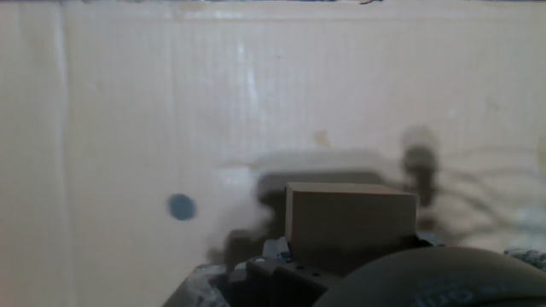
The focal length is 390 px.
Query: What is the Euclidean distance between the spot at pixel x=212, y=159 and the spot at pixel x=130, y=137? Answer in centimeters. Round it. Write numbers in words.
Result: six centimetres
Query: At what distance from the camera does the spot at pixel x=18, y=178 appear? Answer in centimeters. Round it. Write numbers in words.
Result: thirty centimetres
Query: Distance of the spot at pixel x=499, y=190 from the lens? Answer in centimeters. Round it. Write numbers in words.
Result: thirty-one centimetres
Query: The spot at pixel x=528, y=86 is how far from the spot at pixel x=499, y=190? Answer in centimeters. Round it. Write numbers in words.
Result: nine centimetres
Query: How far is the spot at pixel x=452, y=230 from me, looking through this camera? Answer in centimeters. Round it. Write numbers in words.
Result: thirty-two centimetres
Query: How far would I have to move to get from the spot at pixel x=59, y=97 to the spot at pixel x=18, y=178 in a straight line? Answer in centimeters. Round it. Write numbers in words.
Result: seven centimetres
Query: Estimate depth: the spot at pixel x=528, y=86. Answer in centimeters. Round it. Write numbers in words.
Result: thirty-one centimetres
